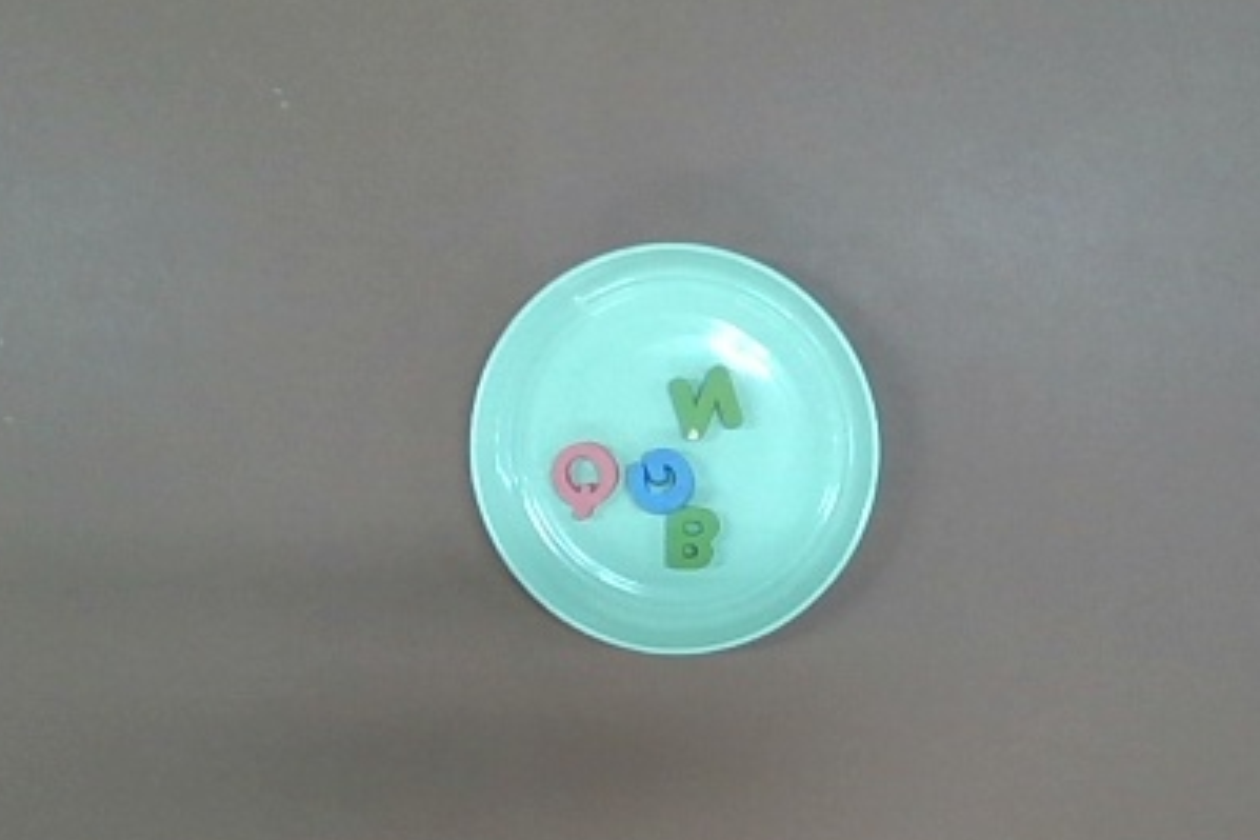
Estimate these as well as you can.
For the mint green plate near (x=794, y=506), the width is 200mm.
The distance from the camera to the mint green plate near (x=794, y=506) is 615mm.
